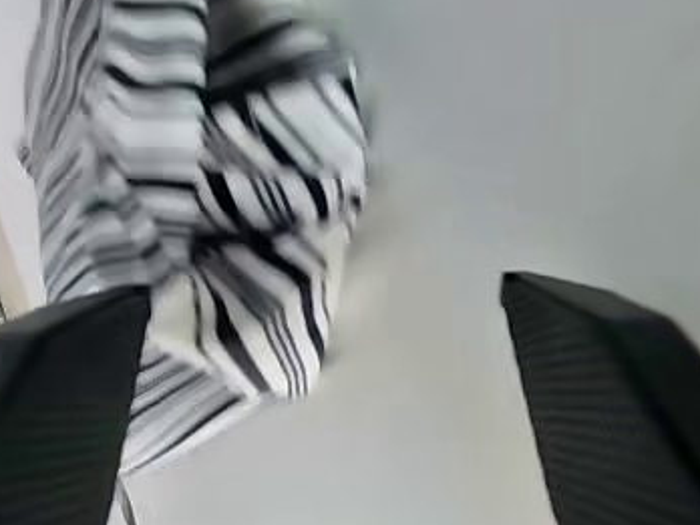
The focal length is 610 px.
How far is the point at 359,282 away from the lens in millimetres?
153

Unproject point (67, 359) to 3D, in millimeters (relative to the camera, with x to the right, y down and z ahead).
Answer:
(-34, 12, 69)

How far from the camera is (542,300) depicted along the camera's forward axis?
87 millimetres

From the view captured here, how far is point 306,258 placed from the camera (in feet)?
0.490

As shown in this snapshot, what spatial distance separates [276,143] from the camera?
142mm

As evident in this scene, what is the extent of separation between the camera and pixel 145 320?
94 millimetres

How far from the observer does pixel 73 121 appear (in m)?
0.214

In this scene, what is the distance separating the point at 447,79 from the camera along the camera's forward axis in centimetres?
12.5

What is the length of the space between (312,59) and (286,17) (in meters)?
0.014

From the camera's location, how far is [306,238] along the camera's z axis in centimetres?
14.8

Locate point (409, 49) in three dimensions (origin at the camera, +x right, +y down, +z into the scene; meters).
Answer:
(0.012, -0.045, 0.130)

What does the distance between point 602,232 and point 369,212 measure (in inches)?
2.19

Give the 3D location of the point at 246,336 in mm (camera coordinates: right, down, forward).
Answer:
(-27, 19, 153)

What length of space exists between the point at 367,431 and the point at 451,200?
2.68 inches

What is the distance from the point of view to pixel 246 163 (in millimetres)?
144
